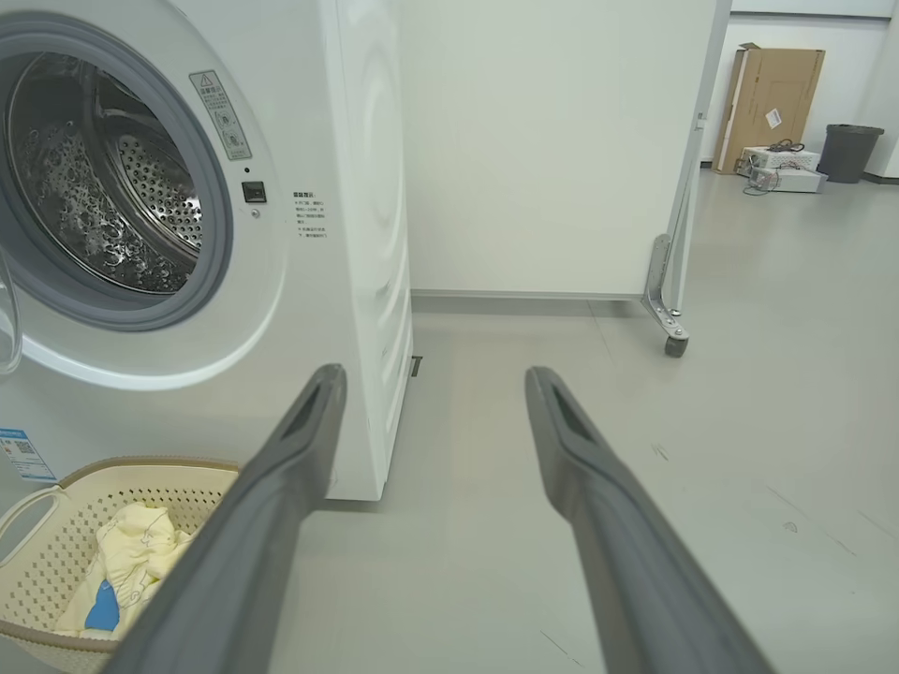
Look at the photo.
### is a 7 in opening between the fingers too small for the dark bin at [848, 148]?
yes

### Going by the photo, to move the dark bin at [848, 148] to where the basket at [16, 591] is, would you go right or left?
left

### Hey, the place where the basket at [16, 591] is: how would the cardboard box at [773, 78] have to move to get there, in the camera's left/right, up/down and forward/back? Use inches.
left by 93.4 in, down by 71.5 in, back by 75.8 in

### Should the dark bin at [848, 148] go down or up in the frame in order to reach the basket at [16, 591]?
down

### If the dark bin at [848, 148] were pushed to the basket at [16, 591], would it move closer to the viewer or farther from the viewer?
closer

